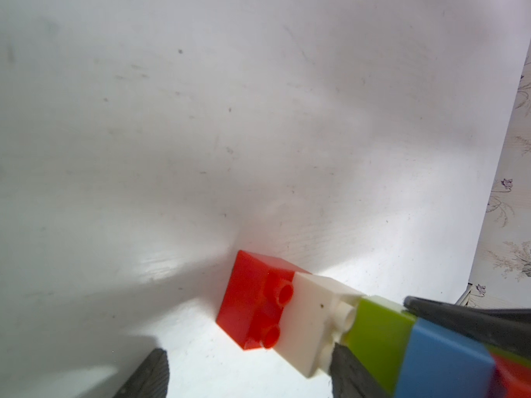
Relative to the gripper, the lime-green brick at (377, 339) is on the right.
